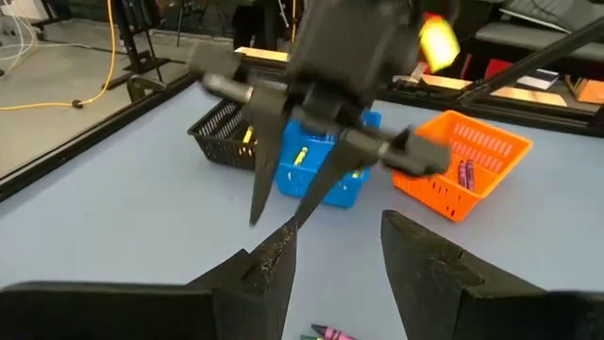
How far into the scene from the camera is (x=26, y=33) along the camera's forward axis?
3.31 meters

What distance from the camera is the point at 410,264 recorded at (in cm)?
7.9

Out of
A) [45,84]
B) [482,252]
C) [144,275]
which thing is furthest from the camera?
[45,84]

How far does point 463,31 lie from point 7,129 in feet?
8.52

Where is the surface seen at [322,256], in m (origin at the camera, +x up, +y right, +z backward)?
(-0.084, 0.018, -0.306)

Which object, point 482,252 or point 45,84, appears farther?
point 45,84

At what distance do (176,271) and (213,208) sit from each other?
0.09 metres

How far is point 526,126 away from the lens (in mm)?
506

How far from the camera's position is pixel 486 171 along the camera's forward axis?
16.23 inches

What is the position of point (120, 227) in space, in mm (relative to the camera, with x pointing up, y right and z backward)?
(-59, -200, -329)

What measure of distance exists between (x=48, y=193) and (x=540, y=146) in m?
0.68

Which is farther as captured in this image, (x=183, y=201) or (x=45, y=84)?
(x=45, y=84)

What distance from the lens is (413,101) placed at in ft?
1.81

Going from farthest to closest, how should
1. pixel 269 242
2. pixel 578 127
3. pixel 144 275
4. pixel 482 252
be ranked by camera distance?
pixel 578 127 > pixel 482 252 > pixel 144 275 > pixel 269 242

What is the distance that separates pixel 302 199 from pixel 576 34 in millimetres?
486

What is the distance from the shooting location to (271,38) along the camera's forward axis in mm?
2118

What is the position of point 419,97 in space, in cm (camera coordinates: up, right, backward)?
(13.6, 20.8, -55.2)

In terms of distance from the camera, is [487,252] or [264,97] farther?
[487,252]

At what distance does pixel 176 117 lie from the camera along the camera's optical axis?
510mm

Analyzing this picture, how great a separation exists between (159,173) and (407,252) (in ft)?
1.27

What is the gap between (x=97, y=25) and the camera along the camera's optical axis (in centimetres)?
369.3

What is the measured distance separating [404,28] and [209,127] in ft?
1.05

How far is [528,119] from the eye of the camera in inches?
19.83
